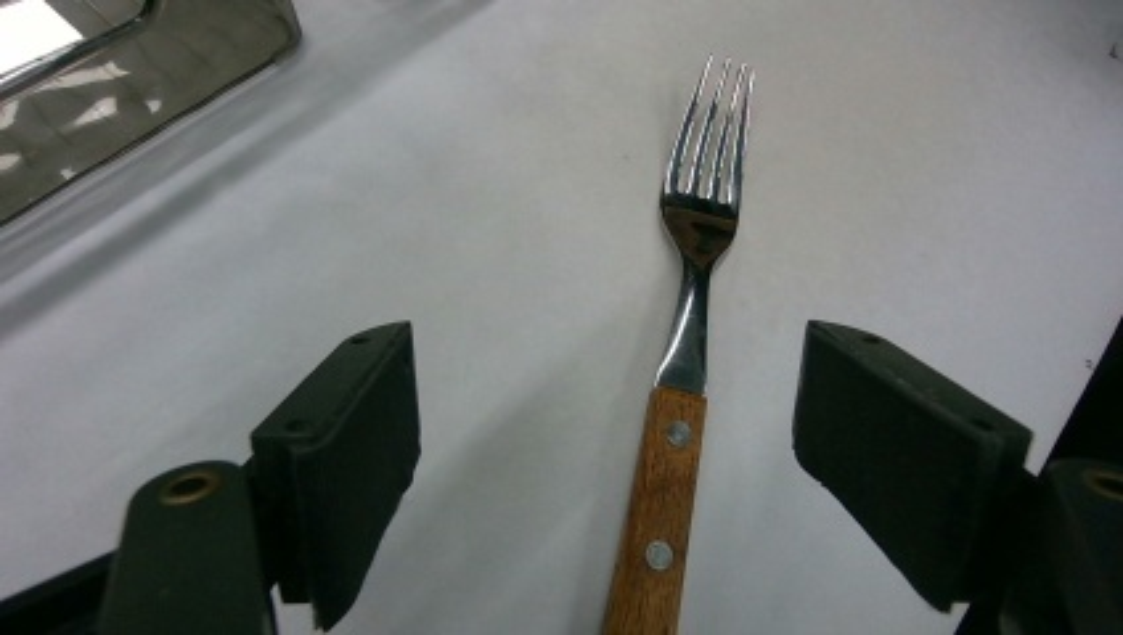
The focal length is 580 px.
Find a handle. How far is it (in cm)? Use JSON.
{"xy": [644, 593], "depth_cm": 11.9}
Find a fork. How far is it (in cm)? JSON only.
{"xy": [700, 199], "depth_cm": 17.0}
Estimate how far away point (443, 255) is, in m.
0.15
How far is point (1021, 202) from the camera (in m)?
0.19
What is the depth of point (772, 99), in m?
0.19
